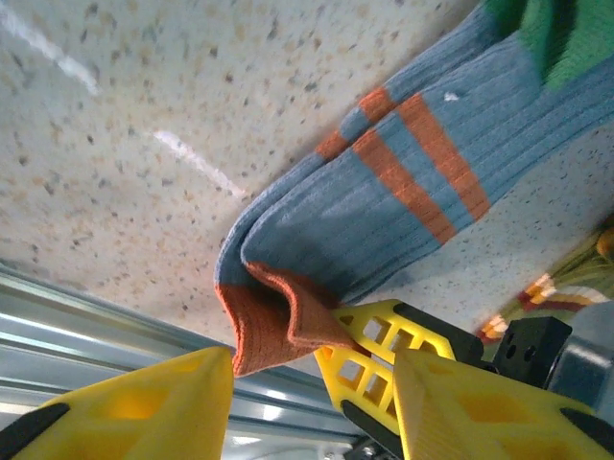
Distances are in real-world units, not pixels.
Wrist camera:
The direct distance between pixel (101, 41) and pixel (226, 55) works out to 3.1 cm.
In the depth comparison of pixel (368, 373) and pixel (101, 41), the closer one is pixel (101, 41).
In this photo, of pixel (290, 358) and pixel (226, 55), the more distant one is pixel (290, 358).
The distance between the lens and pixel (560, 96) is 13.7 cm.
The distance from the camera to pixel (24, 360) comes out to 16.2 cm.
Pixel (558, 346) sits 14.0 cm from the camera.
